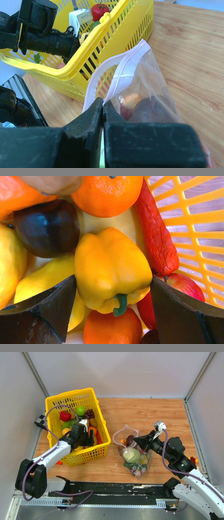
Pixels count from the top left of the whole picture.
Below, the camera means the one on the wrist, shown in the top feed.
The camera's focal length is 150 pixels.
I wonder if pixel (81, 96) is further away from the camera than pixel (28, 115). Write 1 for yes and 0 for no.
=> 0
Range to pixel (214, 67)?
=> roughly 42.4 cm
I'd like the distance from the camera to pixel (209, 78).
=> roughly 41.0 cm
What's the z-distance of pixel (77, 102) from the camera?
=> roughly 51.0 cm
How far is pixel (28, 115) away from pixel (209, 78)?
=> roughly 58.1 cm
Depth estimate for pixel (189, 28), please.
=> roughly 53.8 cm
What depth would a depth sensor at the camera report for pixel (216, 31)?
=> roughly 49.4 cm
